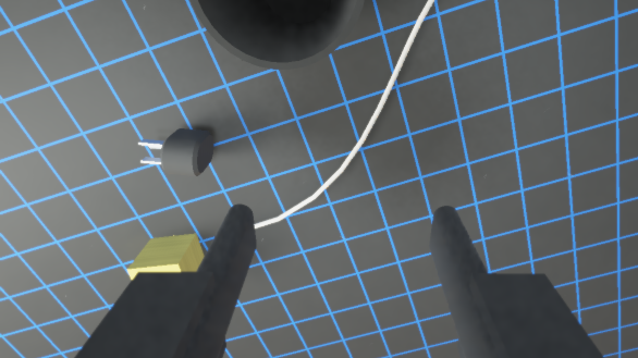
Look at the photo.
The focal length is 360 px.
How far are the fingers' ends from the plug, in m? Roughly is fine. Answer: 0.14
How far are the fingers' ends from the block, in m? Roughly is fine. Answer: 0.20
How far are the fingers' ends from point (612, 312), in m? Roughly is fine. Answer: 0.35
